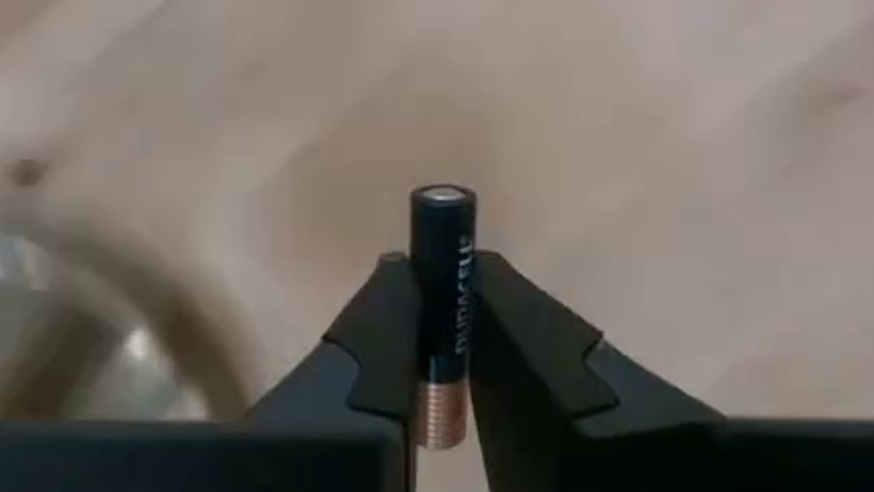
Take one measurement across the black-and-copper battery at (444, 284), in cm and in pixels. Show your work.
Actual size ≈ 4.0 cm
Edge pixels: (444, 184), (444, 448)
Size in the image = 448 - 184 = 264 px
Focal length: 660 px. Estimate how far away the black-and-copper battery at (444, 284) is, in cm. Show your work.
Depth = focal length · actual size / size in the image = 660 · 4.0 / 264 = 10.0 cm
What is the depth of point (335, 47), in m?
0.115
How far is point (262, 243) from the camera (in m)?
0.123
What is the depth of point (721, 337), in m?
0.132
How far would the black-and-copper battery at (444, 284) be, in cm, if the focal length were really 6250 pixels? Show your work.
Depth = focal length · actual size / size in the image = 6250 · 4.0 / 264 = 94.7 cm
